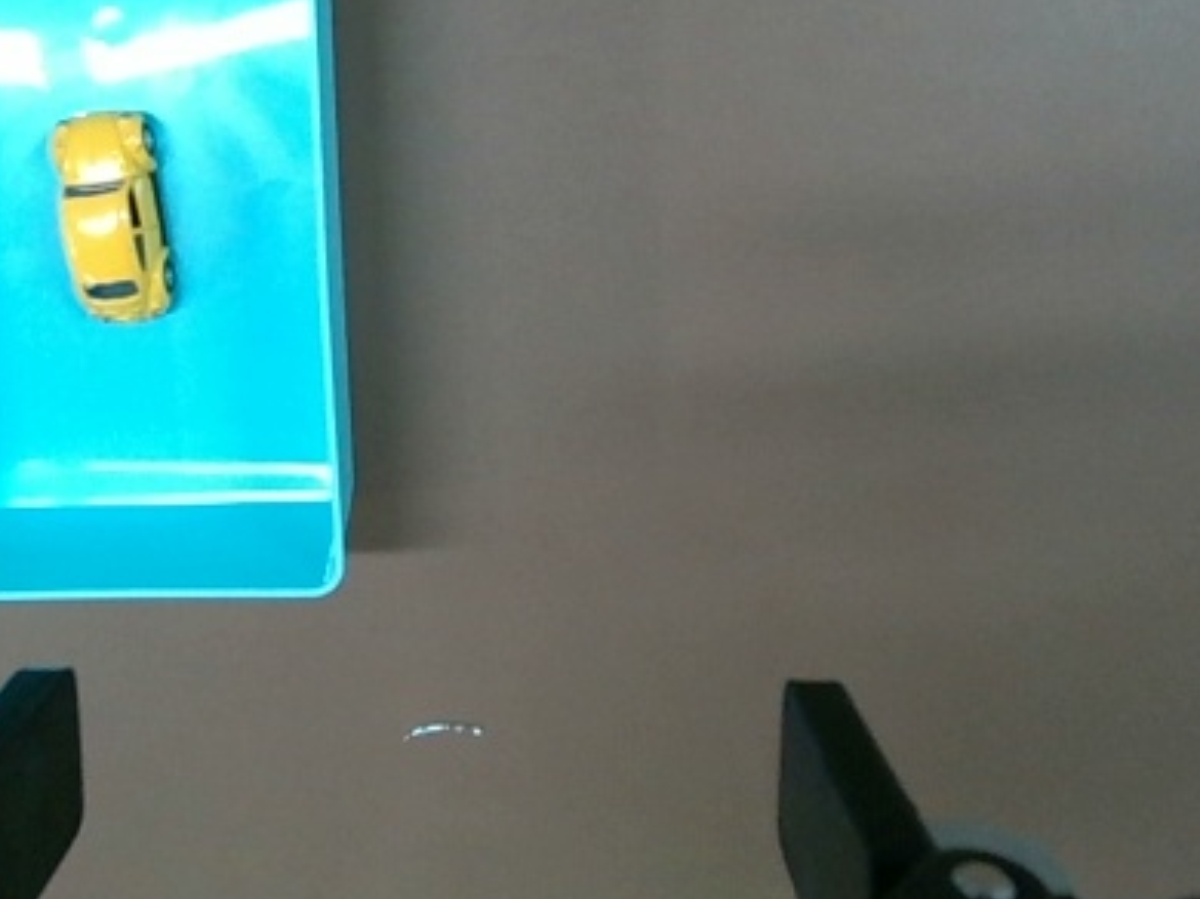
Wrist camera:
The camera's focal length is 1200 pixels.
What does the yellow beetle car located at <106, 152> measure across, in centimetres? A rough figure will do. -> My estimate is 5 centimetres.
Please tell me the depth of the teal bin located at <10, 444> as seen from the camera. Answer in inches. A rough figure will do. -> Maybe 25 inches.
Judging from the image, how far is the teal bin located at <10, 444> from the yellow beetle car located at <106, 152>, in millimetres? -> They're about 172 millimetres apart.
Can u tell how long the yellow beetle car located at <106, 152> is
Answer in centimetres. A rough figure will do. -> About 10 centimetres, I think.
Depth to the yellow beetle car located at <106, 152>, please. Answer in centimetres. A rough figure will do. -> The camera is 58 centimetres from the yellow beetle car located at <106, 152>.
